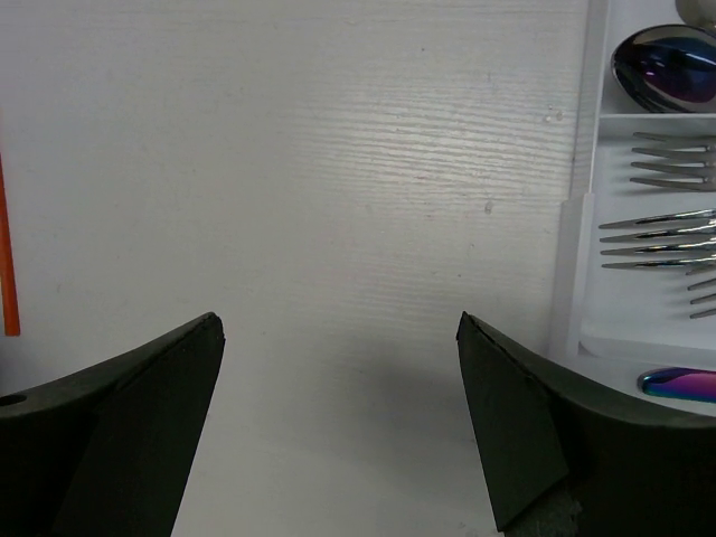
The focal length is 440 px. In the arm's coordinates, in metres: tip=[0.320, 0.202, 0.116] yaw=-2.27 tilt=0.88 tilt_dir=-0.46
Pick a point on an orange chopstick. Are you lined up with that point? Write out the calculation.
Orange chopstick: pixel (11, 313)
Spot straight below the gripper: (397, 296)
Gap right in the image ~ -0.289 m
Gap up in the image ~ -0.023 m
Image right, in the arm's axes = (cos(yaw), sin(yaw)) = (cos(-2.27), sin(-2.27)) = (-0.644, -0.765)
Image up, in the arm's axes = (-sin(yaw), cos(yaw)) = (0.765, -0.644)
Move = gap right * image right + gap up * image up = -0.289 * (-0.644, -0.765) + (-0.023) * (0.765, -0.644) = (0.169, 0.236) m
Target = tip + move = (0.320, 0.202) + (0.169, 0.236) = (0.489, 0.438) m
Distance to move = sqrt(0.169**2 + 0.236**2) = 0.290 m
Lined up (within 0.02 m)? 0.290 >= 0.02, so no
